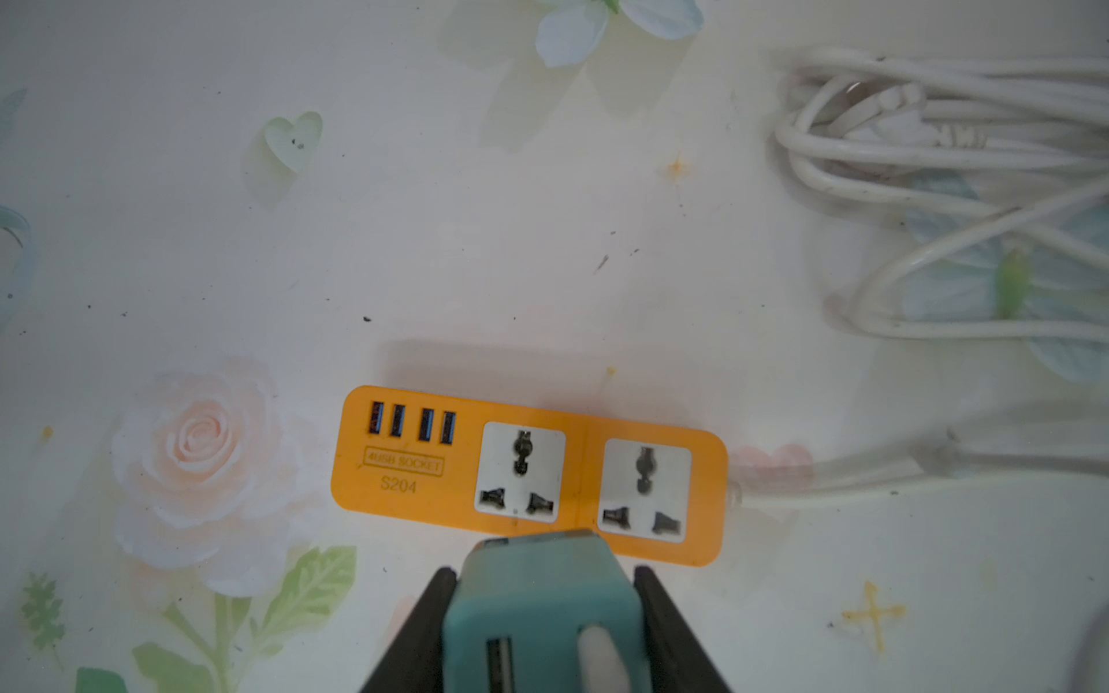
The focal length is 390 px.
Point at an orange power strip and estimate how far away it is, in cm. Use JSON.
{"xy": [502, 470], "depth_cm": 15.7}
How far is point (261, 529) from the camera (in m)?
0.192
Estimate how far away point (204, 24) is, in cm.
22.6
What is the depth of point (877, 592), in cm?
17.1
